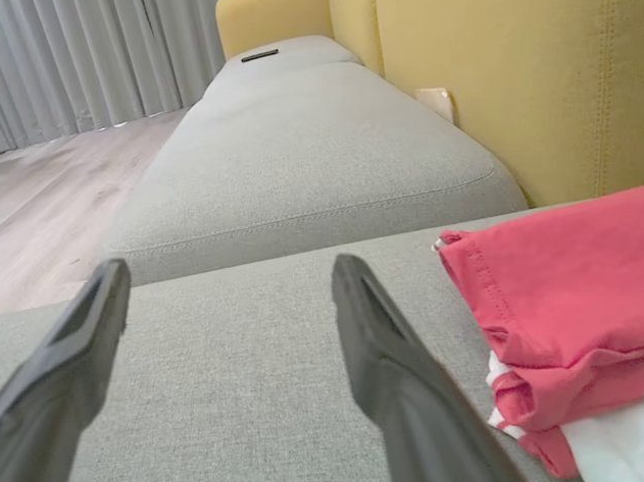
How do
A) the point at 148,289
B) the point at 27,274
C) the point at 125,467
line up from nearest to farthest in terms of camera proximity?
the point at 125,467 → the point at 148,289 → the point at 27,274

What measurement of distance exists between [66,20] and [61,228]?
2.383 metres

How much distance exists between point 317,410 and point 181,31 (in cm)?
371.3

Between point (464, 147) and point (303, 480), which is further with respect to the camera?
point (464, 147)

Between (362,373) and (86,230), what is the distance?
1.796 metres

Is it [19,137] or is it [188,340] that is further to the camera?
[19,137]

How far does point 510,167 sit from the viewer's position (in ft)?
2.347

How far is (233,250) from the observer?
0.613 m

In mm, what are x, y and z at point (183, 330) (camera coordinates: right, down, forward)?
(-97, 64, 345)

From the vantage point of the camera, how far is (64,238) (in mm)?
1636

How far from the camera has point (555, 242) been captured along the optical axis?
27.7 cm

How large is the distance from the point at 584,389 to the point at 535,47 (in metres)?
0.486

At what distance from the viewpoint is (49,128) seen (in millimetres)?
3631

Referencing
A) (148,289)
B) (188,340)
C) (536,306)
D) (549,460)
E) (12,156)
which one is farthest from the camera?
(12,156)

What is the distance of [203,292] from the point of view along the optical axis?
403 millimetres

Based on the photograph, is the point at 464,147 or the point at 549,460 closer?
the point at 549,460

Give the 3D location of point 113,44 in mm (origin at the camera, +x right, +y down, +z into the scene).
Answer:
(-1506, -1447, 3439)

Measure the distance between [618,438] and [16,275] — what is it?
161.3 centimetres

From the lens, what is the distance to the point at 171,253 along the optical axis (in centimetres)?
61.2

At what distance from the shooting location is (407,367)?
0.082 meters

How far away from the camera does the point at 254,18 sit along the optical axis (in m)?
2.710

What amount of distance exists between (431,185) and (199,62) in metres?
3.339

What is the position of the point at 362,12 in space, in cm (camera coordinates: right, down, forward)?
(12.8, -74.0, 166.3)
